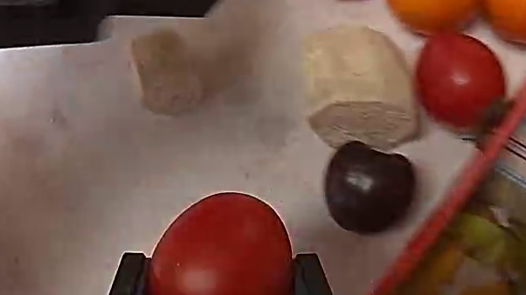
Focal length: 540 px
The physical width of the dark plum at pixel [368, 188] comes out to 1.1 inches.
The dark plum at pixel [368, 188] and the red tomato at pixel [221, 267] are 2.5 inches apart.
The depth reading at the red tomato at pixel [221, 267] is 4.1 inches.
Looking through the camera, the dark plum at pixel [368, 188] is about 5.9 inches away.
